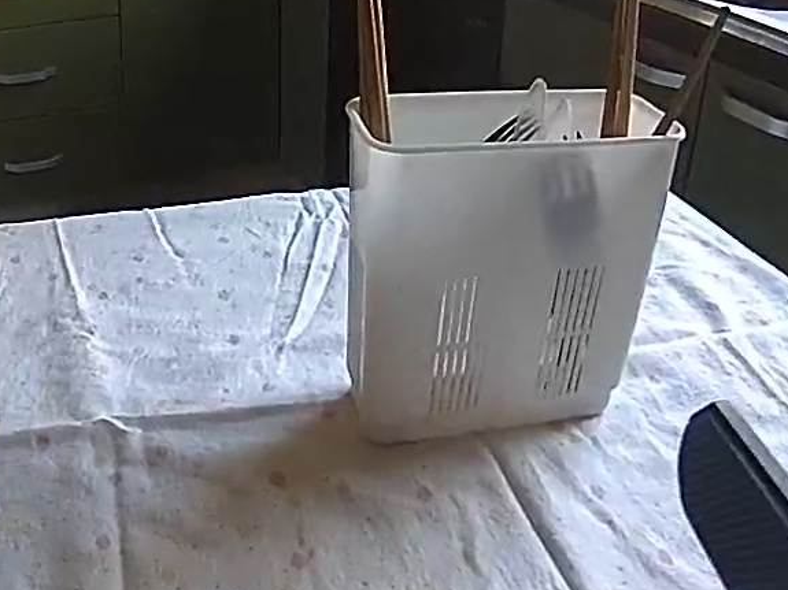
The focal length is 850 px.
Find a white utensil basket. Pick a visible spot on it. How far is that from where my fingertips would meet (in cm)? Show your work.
Where the fingertips would meet: at (328, 399), depth ≈ 13.1 cm
White utensil basket: at (500, 262), depth ≈ 35.6 cm
Ahead = object depth - fingertip depth = 35.6 - 13.1 = 22.5 cm
Right of the fingertips ≈ 7.4 cm
Down from the fingertips ≈ 0.1 cm
Distance = √(ahead² + right² + down²) = √(22.5² + 7.4² + 0.1²) = 23.7 cm
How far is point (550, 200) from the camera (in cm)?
34.6
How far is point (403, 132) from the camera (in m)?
0.39
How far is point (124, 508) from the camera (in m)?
0.35
